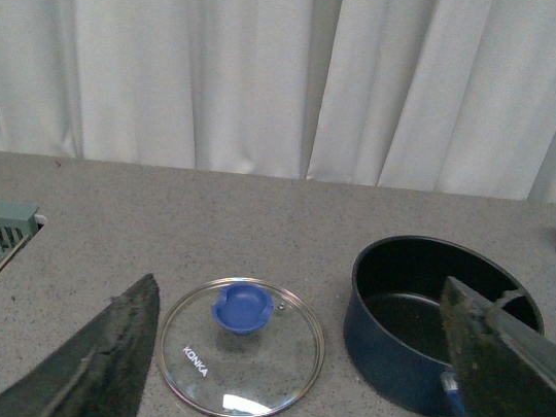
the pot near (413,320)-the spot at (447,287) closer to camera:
spot at (447,287)
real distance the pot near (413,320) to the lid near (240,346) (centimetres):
19.8
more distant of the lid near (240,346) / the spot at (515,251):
spot at (515,251)
